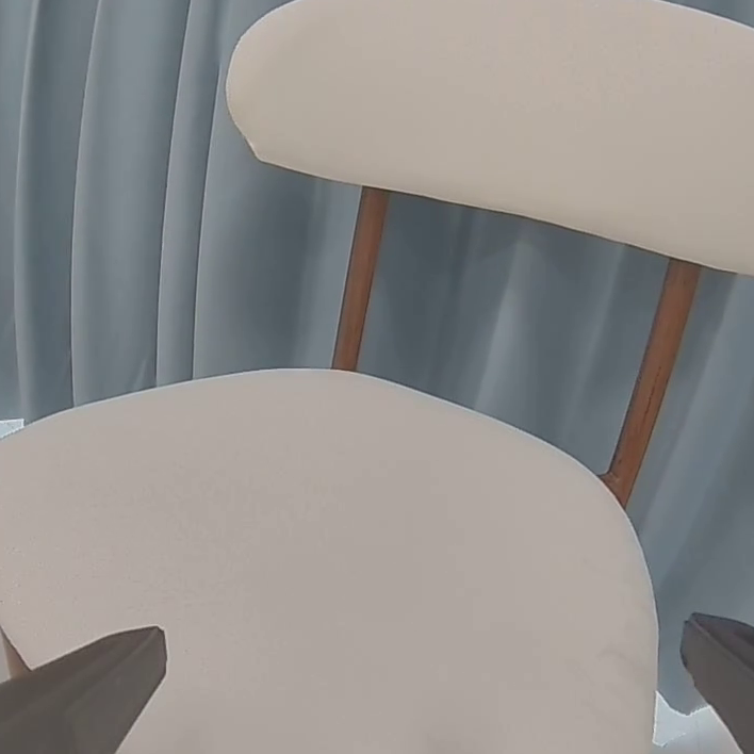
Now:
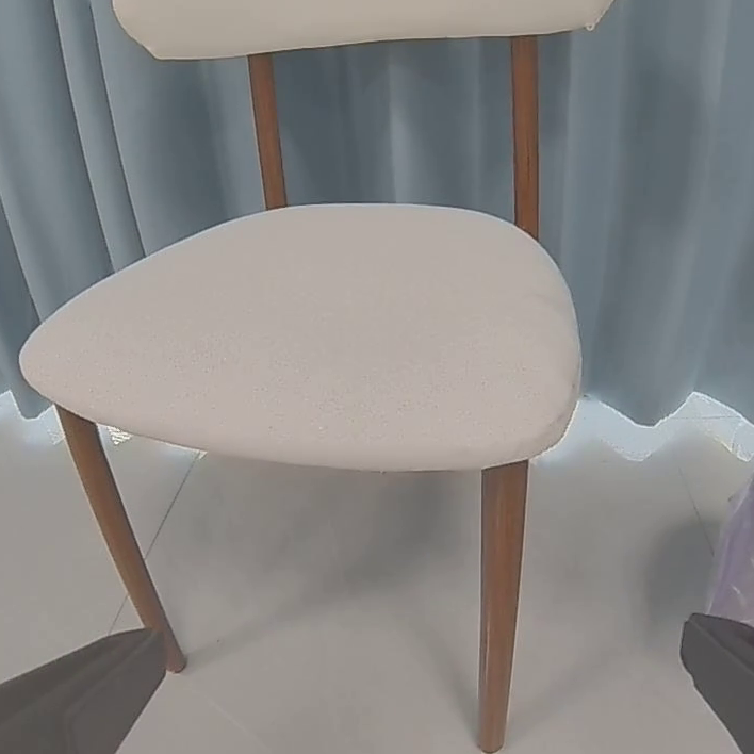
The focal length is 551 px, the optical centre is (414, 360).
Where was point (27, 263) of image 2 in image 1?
[77, 315]
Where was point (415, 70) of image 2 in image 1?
[546, 255]
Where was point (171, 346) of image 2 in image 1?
[122, 556]
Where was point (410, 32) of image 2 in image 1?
[557, 223]
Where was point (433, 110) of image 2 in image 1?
[554, 304]
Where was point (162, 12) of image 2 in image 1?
[278, 109]
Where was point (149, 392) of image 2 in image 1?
[63, 620]
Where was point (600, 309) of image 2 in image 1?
[671, 573]
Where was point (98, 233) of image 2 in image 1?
[153, 317]
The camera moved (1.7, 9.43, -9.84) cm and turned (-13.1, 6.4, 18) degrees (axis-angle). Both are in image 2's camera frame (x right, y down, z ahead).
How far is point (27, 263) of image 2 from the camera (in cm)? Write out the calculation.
Match in image 1: (77, 315)
Lens distortion: too large to triangulate
Depth by eye ≈ 74.0 cm
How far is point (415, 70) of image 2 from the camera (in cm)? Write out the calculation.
Match in image 1: (546, 255)
Lens distortion: too large to triangulate
Depth by eye ≈ 64.0 cm
